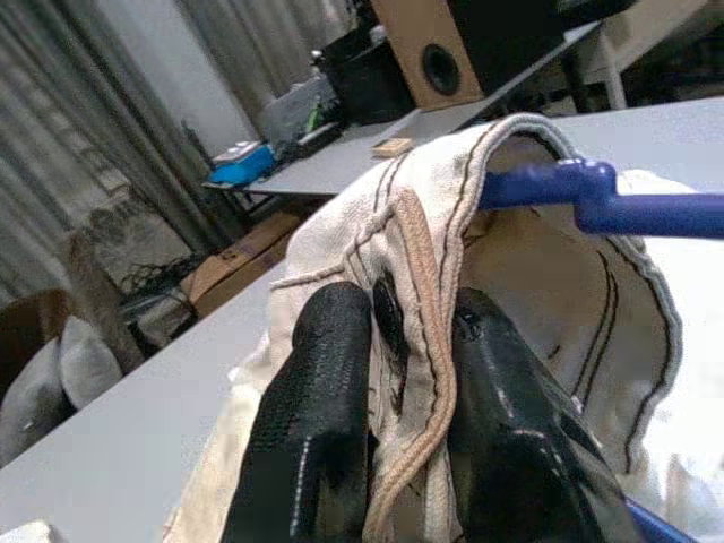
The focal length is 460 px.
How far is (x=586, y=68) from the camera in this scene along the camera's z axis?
1075mm

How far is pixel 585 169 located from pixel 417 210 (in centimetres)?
2.9

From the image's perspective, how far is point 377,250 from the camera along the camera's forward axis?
8.6cm

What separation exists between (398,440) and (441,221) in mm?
37

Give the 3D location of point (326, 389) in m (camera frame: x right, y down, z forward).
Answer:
(-0.005, 0.016, 0.061)

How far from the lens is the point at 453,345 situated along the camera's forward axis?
0.071 meters

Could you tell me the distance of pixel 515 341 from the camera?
6.8 cm

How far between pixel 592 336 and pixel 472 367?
69 mm

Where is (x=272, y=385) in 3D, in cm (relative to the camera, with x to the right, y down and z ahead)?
(-1.4, 1.7, 6.6)

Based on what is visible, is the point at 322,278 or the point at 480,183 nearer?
the point at 480,183

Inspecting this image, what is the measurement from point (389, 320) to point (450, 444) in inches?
0.88

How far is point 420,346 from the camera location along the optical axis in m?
0.069

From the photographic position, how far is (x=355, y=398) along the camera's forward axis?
6.0 centimetres

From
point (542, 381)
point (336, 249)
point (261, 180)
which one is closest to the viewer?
point (542, 381)

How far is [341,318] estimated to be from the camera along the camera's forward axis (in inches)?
2.86

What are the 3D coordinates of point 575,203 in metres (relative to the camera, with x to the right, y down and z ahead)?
(0.036, -0.012, 0.078)

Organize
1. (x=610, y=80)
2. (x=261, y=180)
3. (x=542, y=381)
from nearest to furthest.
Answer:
(x=542, y=381), (x=610, y=80), (x=261, y=180)

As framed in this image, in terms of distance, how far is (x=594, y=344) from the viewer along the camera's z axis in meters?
0.119

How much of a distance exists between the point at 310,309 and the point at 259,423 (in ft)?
0.076

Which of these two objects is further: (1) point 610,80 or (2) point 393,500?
(1) point 610,80

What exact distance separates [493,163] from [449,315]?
35mm

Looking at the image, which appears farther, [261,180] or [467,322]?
[261,180]

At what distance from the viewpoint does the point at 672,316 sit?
105 millimetres
